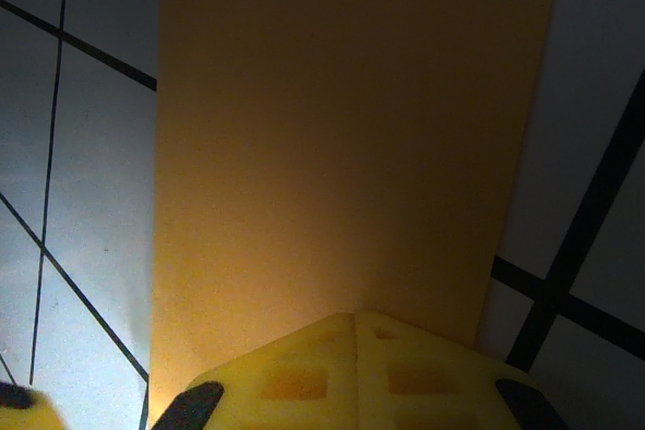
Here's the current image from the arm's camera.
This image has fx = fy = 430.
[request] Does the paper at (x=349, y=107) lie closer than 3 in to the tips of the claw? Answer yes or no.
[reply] yes
